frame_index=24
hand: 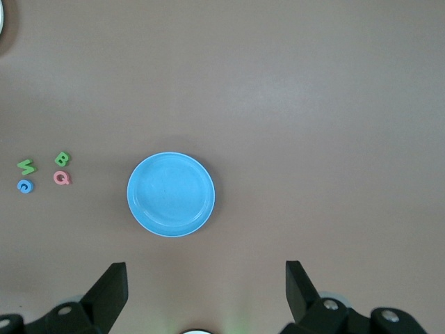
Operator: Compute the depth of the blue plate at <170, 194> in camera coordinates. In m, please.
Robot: Approx. 0.625 m.
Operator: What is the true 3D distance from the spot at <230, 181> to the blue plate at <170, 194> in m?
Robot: Approx. 0.142 m.
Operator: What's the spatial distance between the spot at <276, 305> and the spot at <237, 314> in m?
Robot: Approx. 0.105 m.
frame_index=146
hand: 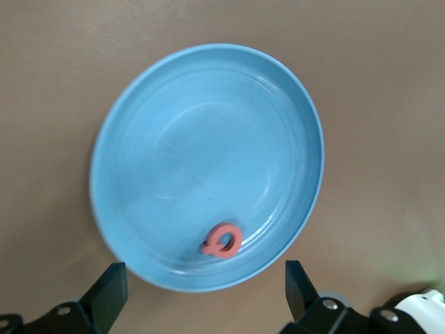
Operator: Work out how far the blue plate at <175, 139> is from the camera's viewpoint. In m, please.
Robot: Approx. 0.209 m.
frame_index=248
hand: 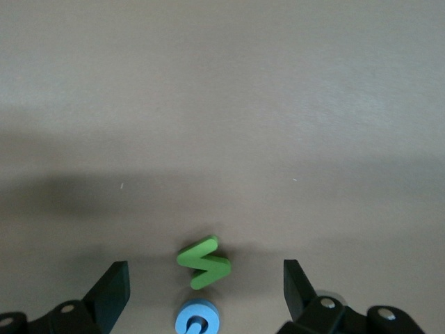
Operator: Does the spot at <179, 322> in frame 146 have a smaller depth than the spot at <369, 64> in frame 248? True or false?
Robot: False.
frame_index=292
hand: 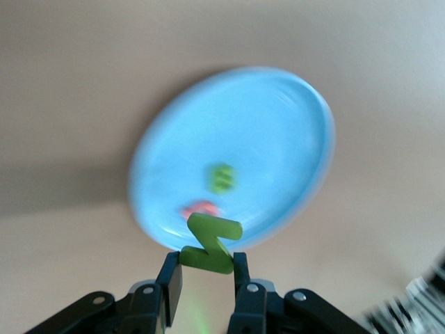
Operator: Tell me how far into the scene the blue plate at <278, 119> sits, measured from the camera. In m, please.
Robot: Approx. 0.256 m.
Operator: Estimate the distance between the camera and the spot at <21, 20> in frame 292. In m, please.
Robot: Approx. 0.151 m.
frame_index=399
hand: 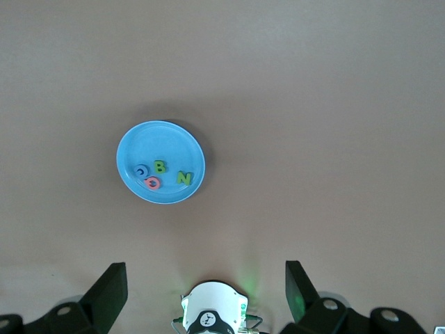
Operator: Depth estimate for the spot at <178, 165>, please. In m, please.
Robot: Approx. 0.618 m.
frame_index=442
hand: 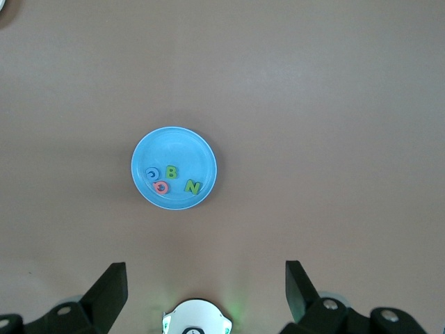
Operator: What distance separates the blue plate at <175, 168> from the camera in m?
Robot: Approx. 0.640 m.
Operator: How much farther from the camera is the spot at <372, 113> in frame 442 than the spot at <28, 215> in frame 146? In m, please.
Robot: 0.426 m.
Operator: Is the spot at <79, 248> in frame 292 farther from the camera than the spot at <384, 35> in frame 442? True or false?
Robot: False.
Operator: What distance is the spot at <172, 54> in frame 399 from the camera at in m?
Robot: Approx. 0.535 m.
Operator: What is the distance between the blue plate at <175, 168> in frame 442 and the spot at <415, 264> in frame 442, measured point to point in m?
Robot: Approx. 0.662 m.
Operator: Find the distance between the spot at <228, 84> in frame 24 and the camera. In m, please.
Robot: Approx. 0.588 m.
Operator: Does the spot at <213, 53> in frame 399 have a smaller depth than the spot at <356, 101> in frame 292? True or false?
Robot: False.
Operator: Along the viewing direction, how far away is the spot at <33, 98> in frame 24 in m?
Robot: Approx. 0.597 m.
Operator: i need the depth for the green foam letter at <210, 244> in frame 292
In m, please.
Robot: Approx. 0.152 m.
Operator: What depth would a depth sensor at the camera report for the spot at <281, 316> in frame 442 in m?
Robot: Approx. 0.732 m.
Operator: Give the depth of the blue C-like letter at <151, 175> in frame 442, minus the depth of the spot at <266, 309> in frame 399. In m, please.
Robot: -0.132 m.
